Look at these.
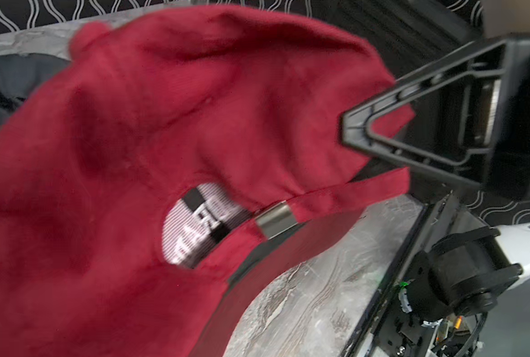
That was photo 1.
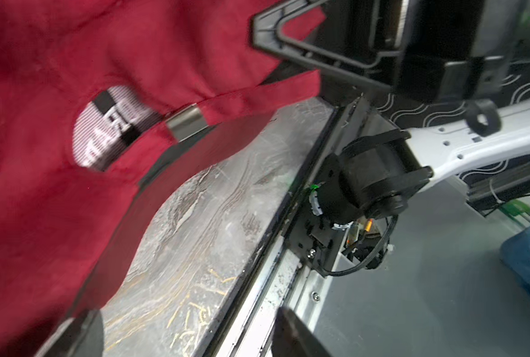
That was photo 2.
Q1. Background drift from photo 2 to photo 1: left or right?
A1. right

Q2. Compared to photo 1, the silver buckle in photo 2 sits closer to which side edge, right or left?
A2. left

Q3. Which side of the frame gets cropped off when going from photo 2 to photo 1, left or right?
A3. right

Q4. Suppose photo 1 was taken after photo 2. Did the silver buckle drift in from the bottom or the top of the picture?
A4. the top

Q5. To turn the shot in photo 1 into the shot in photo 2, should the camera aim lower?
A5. yes

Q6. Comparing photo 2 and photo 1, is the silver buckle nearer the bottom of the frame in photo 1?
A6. yes

